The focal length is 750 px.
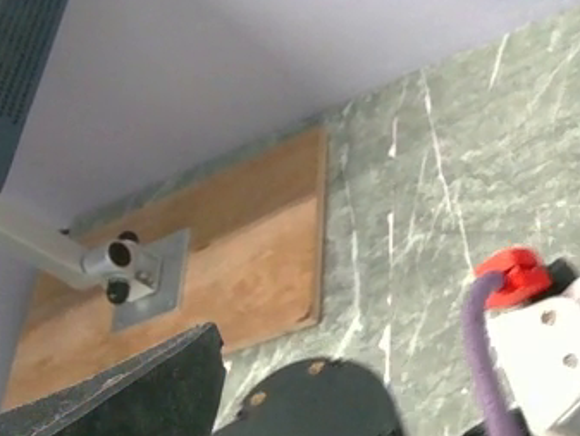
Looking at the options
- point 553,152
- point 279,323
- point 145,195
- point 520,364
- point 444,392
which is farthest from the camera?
point 145,195

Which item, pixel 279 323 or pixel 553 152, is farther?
pixel 279 323

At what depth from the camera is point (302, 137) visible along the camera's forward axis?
31.46 inches

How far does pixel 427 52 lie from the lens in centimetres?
72.3

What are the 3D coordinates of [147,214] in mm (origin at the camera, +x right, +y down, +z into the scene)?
(-157, -3, 914)

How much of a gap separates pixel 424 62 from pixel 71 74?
35.6 cm

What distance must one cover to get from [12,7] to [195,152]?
35.3cm

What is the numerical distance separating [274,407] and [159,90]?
24.46 inches

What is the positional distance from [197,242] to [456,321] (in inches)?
13.51

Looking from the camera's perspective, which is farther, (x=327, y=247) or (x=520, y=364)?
(x=327, y=247)

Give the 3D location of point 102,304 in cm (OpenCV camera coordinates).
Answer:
(-19.9, 9.5, 87.7)

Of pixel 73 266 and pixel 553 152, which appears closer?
pixel 553 152

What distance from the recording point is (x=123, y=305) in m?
0.85

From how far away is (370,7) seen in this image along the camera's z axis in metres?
0.69

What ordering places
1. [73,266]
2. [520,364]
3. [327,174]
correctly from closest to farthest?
[520,364] < [327,174] < [73,266]

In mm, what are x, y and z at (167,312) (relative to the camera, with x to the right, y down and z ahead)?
(-118, 96, 794)

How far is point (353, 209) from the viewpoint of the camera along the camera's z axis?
70.7cm

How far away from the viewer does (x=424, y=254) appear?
621 millimetres

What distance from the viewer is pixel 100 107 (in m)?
0.86

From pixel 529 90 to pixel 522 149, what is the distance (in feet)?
0.20

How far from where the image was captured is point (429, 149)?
67.7 cm

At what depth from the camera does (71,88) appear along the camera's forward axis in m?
0.84

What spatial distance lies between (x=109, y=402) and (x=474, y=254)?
50.7 centimetres
